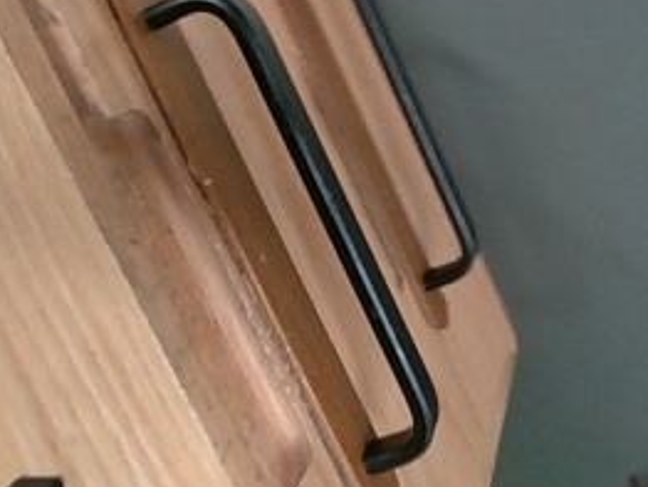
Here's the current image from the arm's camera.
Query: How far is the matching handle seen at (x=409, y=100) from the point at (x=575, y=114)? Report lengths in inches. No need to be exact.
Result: ~6 in
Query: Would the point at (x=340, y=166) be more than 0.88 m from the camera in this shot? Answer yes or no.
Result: no
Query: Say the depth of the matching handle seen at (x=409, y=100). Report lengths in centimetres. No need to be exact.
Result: Its depth is about 44 cm.
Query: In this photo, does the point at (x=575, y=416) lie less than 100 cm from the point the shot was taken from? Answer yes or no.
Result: yes
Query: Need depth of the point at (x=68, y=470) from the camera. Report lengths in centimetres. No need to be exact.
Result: 28 cm, roughly.
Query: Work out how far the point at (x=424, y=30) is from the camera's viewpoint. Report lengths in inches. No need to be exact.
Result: The depth is 22 in.
